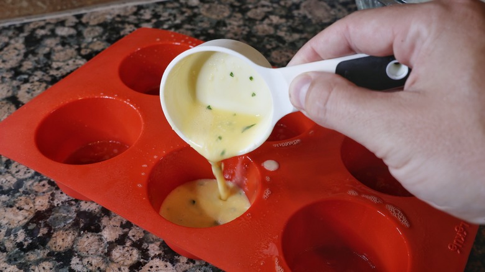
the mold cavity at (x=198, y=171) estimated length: 7.8 centimetres.
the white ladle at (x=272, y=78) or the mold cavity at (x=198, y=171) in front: The white ladle.
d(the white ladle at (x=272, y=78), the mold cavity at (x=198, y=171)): 12.7 centimetres.
